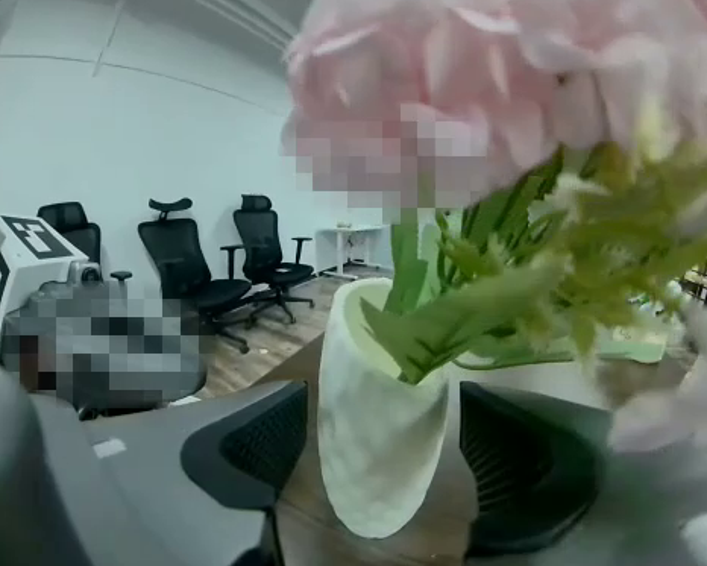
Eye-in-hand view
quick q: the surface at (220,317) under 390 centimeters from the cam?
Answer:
Yes
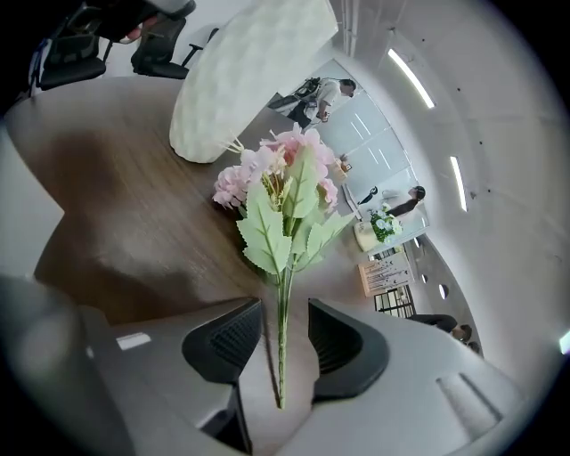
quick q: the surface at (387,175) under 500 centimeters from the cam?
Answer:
Yes
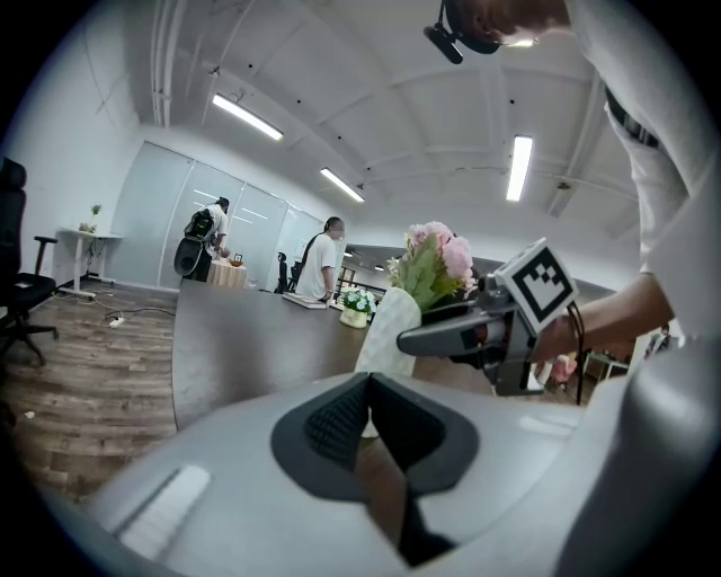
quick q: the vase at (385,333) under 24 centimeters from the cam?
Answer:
Yes
